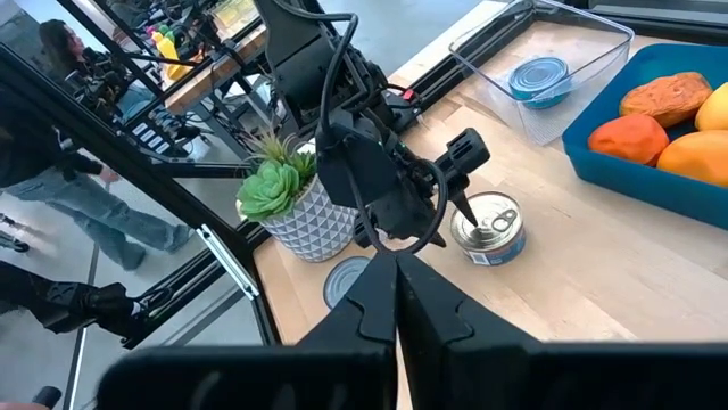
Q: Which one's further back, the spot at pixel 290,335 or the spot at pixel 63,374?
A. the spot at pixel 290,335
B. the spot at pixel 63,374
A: B
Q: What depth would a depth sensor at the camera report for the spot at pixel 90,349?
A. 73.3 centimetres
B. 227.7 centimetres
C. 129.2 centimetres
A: B
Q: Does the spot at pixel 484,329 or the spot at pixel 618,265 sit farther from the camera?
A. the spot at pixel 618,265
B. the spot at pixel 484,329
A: A
